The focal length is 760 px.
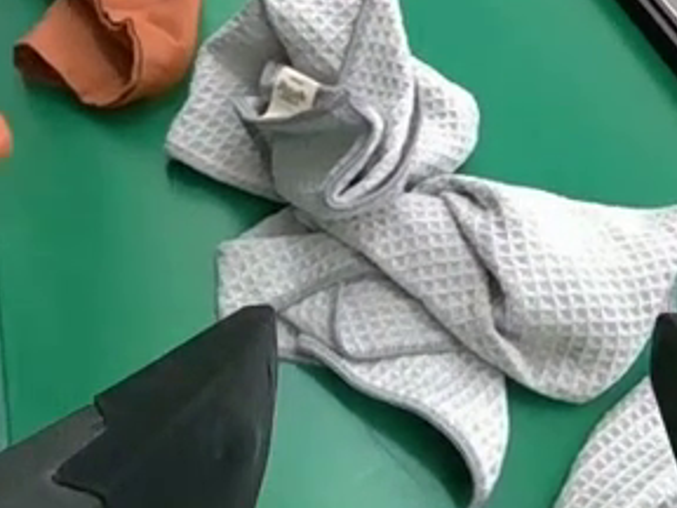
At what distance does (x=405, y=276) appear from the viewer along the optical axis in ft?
1.242

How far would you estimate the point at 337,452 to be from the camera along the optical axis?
1.167 ft

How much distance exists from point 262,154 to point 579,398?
0.204 m

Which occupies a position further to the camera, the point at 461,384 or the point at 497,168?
the point at 497,168

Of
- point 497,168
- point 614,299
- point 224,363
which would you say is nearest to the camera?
point 224,363

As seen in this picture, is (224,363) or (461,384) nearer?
(224,363)

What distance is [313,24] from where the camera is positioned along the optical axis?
380 millimetres

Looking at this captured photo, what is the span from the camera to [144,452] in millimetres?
67

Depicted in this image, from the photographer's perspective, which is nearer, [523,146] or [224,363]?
[224,363]

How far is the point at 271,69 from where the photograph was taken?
1.298 ft

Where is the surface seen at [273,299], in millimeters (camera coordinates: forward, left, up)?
(382, 31, -22)

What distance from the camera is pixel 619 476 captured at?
342 mm

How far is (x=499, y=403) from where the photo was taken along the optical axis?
36.0cm

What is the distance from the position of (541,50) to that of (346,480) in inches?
13.09

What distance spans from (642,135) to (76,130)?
13.87 inches

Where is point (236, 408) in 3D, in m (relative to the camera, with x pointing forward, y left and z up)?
(0.088, 0.011, -0.017)

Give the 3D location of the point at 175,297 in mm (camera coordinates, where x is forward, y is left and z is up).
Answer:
(392, 81, -21)

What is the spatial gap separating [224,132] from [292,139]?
5.1 cm

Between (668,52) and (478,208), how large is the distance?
251 millimetres

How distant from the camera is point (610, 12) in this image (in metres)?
0.556

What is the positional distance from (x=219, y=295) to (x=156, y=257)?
0.139ft

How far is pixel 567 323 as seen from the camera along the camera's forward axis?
0.354 meters

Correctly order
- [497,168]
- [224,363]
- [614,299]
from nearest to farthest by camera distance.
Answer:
[224,363], [614,299], [497,168]
